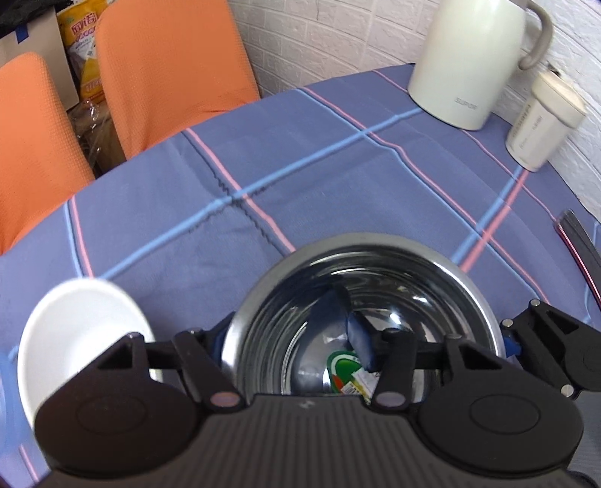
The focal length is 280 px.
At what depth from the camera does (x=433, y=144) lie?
0.958 feet

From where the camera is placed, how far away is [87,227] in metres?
0.202

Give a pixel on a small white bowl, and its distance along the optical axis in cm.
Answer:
[82, 331], 13.8 cm

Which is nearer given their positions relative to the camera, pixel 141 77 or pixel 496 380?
pixel 496 380

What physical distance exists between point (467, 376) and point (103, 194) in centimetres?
30.1

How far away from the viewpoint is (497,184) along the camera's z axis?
27.2 cm

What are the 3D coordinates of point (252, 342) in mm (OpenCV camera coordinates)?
(-21, 42, 114)

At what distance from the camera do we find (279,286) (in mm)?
122

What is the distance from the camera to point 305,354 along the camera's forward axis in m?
0.146

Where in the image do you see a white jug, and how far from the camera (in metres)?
[463, 63], 0.246 metres

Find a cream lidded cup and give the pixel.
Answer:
(538, 120)

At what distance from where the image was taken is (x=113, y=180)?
232 millimetres

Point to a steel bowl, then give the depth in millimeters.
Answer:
[433,297], 137 millimeters

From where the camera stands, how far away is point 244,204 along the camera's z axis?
225mm

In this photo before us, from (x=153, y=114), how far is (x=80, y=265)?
1.728ft

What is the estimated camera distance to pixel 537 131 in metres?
0.249

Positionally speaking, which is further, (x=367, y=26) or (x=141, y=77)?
(x=141, y=77)

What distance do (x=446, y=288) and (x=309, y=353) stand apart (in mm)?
82

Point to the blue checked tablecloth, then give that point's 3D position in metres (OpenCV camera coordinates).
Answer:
[338, 169], at (0.035, -0.070, 0.254)

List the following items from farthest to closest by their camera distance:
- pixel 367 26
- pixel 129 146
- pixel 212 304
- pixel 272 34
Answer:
pixel 272 34 → pixel 129 146 → pixel 367 26 → pixel 212 304

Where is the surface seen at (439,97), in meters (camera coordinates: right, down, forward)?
(0.180, -0.195, 0.299)

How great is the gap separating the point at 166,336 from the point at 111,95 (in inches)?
23.59
